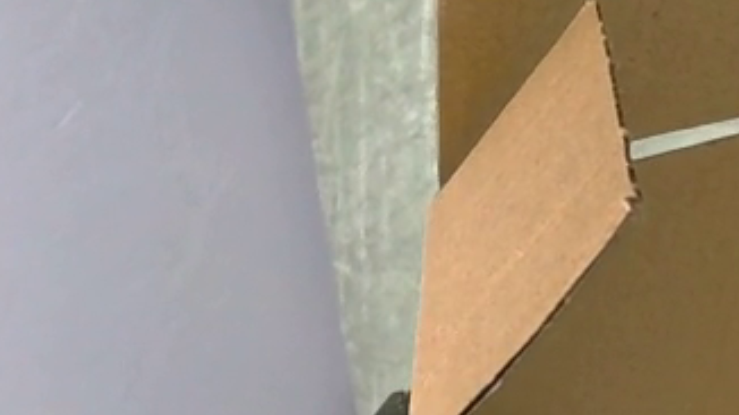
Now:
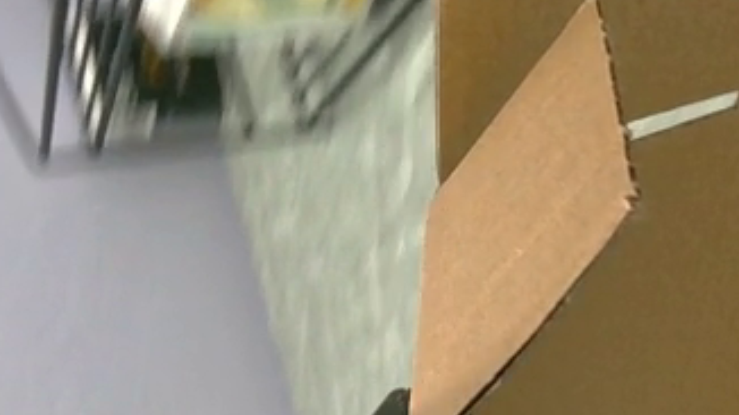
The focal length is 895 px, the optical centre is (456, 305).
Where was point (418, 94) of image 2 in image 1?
out of view
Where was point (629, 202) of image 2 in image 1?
moved
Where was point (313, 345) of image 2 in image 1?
[343, 93]
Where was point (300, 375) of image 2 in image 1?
[324, 122]
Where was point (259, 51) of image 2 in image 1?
out of view
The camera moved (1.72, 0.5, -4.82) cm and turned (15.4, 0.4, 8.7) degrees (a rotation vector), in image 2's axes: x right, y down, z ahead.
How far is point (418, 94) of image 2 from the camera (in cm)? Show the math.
Same point in image 1: out of view, so can't triangulate
Estimated depth ≈ 44.9 cm
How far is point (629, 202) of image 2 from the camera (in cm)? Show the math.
Same point in image 1: it moved, so can't triangulate
Estimated depth ≈ 8.0 cm
